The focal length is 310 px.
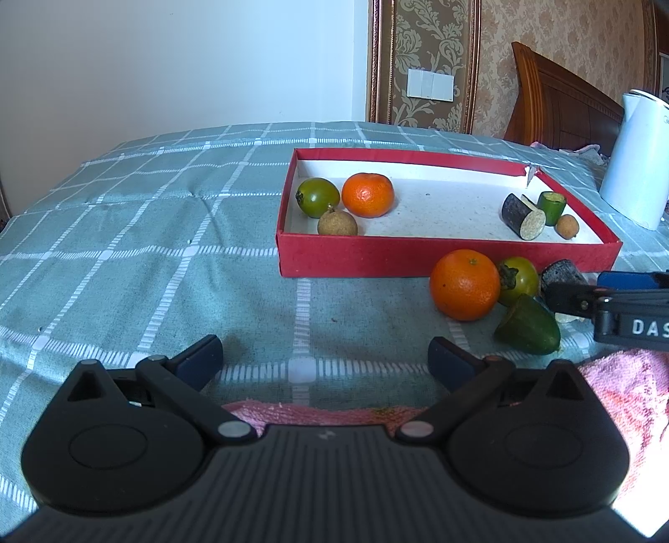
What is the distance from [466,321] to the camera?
173mm

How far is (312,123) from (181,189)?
0.374 m

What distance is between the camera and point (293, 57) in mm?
730

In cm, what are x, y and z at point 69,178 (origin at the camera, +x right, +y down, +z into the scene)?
(-47.5, -15.9, 41.4)

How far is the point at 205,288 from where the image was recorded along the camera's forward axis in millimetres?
193

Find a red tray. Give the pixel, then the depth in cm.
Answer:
[418, 261], 19.3 cm

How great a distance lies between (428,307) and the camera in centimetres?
18.3

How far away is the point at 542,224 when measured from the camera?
0.789ft

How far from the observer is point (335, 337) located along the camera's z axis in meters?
0.164

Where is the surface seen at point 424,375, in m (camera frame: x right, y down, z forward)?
(0.049, 0.055, 0.143)

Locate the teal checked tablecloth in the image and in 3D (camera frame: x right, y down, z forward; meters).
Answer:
(126,251), at (-0.171, -0.011, 0.227)

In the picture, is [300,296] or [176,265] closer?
[300,296]

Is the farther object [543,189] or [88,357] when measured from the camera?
[543,189]

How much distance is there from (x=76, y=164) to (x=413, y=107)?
1.050 metres

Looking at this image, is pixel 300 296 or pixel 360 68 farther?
pixel 360 68

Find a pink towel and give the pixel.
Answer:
(627,384)

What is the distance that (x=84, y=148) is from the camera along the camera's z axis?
0.677m

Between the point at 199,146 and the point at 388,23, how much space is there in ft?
2.043

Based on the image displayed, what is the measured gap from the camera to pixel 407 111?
0.829m

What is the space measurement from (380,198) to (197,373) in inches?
7.71
